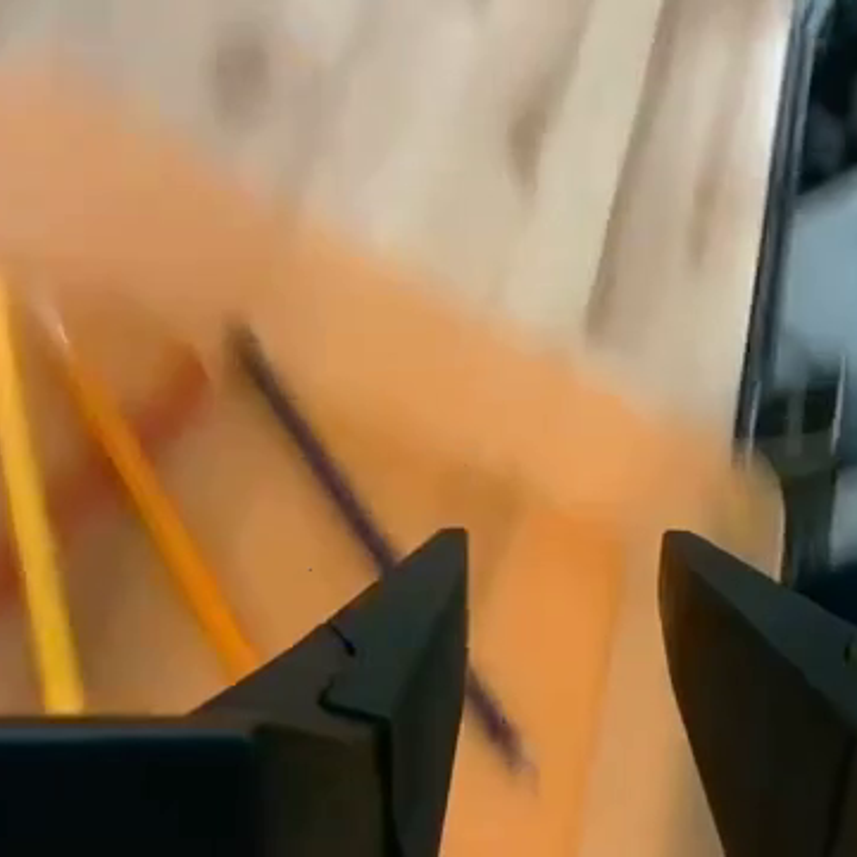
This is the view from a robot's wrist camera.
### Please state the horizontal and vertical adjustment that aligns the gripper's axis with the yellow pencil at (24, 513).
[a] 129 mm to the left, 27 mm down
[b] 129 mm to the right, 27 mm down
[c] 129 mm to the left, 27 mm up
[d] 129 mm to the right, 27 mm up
a

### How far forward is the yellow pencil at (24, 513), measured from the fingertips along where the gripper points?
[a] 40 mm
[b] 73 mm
b

